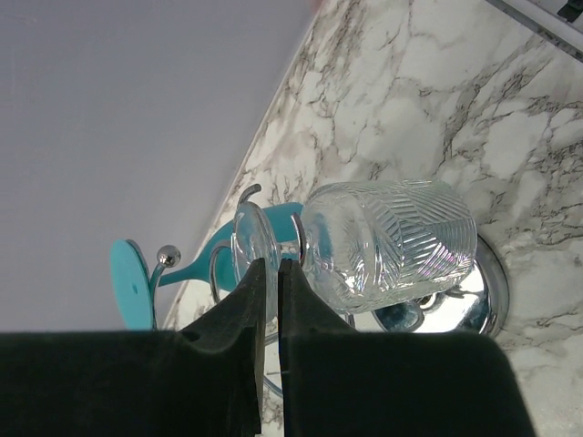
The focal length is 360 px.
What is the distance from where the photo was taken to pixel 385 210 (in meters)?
0.183

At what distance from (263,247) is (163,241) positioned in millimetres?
537

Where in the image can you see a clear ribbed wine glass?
[392, 241]

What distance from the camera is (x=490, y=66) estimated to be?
0.301m

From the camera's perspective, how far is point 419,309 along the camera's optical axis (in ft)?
1.155

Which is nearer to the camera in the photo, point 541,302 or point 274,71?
point 541,302

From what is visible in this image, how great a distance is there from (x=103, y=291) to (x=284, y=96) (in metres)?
0.503

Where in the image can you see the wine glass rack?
(485,294)

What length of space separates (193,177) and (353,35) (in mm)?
312

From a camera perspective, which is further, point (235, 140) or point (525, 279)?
point (235, 140)

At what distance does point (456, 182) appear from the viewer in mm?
334

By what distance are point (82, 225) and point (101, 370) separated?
0.567m

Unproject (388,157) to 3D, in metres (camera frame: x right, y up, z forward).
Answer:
(0.101, 0.069, 0.384)

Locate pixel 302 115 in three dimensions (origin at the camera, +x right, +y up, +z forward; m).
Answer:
(0.011, 0.139, 0.469)

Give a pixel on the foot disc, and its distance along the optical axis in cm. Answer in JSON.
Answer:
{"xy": [246, 238], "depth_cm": 18.2}

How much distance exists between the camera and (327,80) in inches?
17.00

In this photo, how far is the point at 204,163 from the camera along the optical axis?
0.550 meters

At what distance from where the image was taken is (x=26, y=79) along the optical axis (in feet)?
1.092

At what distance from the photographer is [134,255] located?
23.5 centimetres

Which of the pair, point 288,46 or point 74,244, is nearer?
point 288,46
